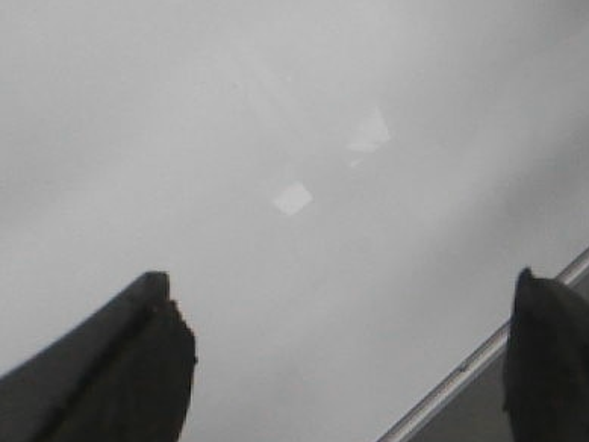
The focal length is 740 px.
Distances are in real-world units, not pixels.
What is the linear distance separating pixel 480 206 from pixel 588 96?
0.09m

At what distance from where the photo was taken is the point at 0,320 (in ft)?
0.96

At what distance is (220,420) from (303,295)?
2.74 inches

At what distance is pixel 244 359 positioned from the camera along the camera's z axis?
35.5cm

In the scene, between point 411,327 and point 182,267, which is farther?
point 411,327

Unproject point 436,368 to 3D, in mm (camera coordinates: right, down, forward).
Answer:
(82, 84, 430)

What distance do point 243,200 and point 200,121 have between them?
0.137ft

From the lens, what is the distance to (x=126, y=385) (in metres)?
0.09

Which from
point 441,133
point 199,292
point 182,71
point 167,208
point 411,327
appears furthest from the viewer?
point 411,327

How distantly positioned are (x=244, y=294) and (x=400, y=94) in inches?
4.52

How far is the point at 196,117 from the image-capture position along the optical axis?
29.3 cm

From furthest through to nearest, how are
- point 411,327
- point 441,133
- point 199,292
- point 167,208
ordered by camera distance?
point 411,327 → point 441,133 → point 199,292 → point 167,208

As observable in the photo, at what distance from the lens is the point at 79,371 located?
0.283 feet

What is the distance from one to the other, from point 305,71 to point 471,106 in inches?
3.86

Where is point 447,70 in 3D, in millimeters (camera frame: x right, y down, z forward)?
(72, -71, 342)

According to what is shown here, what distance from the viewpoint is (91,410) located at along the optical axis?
0.08 meters

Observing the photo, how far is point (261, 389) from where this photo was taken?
36.8 centimetres

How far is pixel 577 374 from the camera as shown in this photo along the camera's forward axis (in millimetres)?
92

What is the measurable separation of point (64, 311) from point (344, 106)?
0.14 m

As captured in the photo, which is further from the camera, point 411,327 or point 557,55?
point 411,327

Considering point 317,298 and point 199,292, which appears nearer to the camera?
point 199,292

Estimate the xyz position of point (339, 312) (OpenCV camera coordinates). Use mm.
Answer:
(23, 45, 373)

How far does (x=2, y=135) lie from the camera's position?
26.5 centimetres
